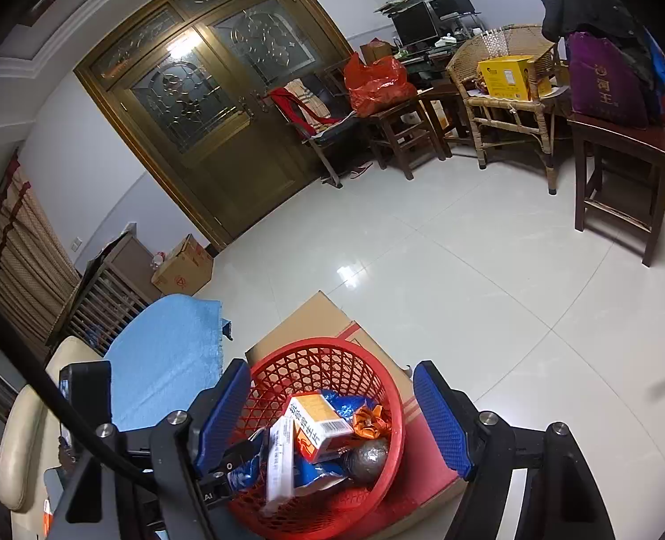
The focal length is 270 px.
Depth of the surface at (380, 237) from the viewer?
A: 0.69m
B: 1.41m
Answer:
B
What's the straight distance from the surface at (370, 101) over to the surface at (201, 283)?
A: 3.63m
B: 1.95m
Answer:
B
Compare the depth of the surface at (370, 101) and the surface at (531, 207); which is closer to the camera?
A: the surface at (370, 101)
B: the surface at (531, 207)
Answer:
B
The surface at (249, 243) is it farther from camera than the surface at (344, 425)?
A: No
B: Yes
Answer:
B
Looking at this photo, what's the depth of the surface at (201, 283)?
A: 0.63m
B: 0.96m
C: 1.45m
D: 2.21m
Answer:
D
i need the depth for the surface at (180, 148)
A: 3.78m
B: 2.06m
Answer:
B
